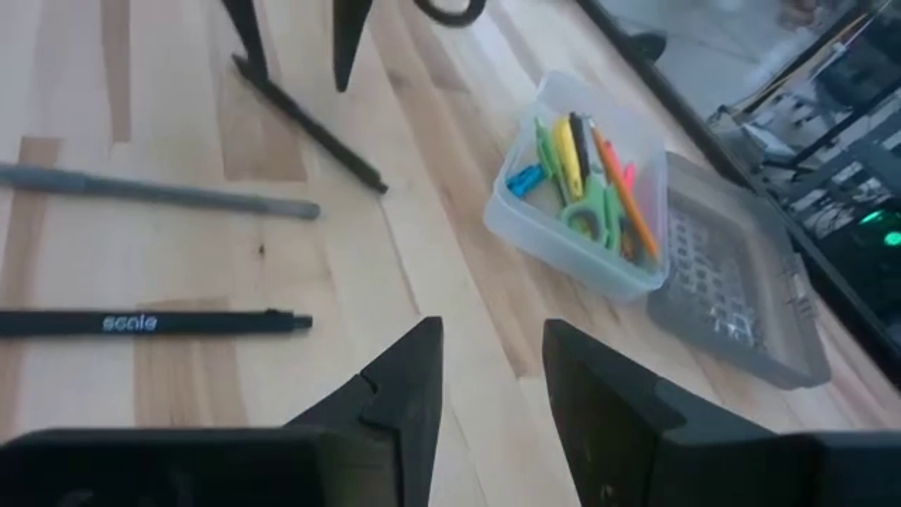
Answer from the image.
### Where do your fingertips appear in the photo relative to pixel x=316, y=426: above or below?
above

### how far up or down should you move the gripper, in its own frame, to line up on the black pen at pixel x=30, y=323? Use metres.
0.030 metres down

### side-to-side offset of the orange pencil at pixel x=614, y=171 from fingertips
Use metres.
0.125 metres right

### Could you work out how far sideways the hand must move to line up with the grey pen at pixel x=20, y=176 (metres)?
0.210 metres left

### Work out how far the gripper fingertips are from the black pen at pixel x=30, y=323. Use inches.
7.3 inches

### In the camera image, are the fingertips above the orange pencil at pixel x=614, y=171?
no

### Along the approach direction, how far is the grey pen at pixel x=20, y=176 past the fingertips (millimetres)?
112 millimetres

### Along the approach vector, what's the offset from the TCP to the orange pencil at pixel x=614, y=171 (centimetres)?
28.7 centimetres

